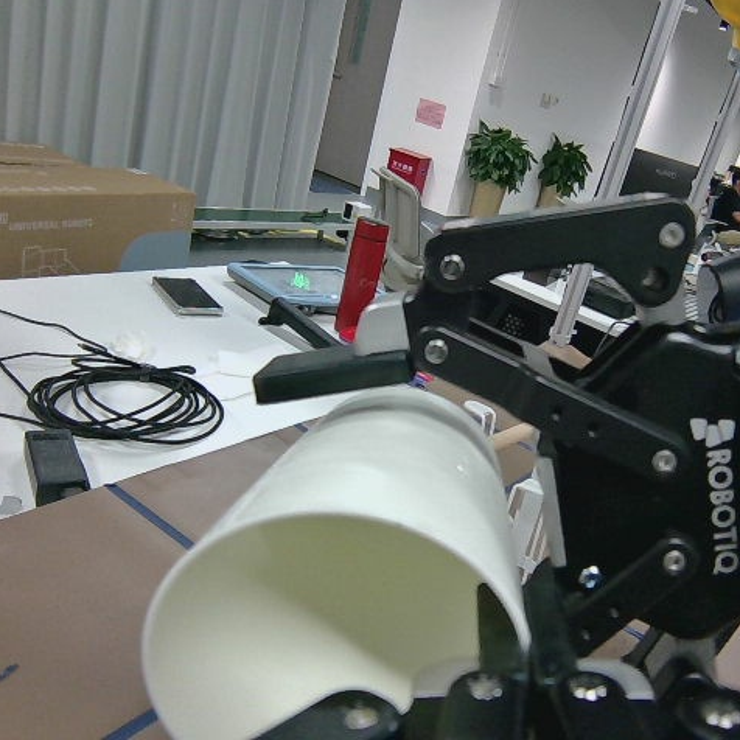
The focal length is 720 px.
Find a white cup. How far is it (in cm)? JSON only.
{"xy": [333, 583], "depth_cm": 17.6}
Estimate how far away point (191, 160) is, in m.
3.95
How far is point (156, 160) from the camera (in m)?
3.78
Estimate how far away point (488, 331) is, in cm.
17.9
